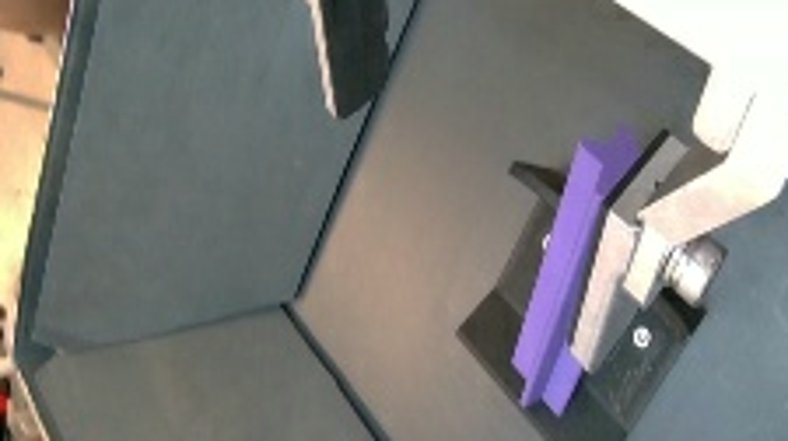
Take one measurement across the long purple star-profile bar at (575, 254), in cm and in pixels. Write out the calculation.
True span ≈ 14.9 cm
Edge pixels: (537, 401), (606, 141)
Span in the image = sqrt((606 - 537)^2 + (401 - 141)^2) = 269 px
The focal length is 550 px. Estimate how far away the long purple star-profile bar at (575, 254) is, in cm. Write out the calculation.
Depth = focal length * true span / span in the image = 550 * 14.9 / 269 = 30.5 cm
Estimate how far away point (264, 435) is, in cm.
47.1
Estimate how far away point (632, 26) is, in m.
0.346
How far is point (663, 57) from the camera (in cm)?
33.8
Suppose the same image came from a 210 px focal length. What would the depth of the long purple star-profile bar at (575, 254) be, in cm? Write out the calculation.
Depth = focal length * true span / span in the image = 210 * 14.9 / 269 = 11.6 cm
